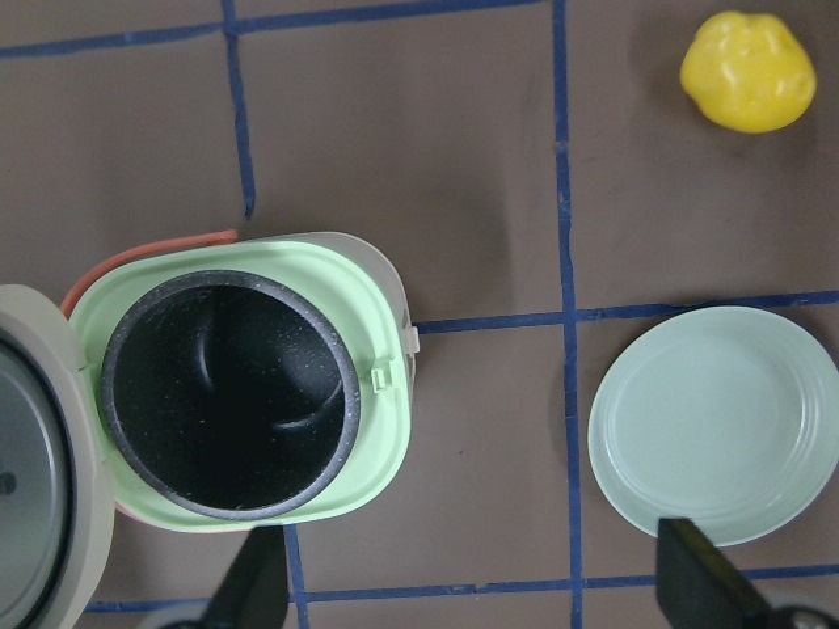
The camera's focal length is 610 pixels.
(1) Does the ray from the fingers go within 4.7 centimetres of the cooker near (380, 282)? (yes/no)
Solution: no
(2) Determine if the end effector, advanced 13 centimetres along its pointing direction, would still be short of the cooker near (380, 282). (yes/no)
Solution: yes
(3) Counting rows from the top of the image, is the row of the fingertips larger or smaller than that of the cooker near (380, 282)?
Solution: larger
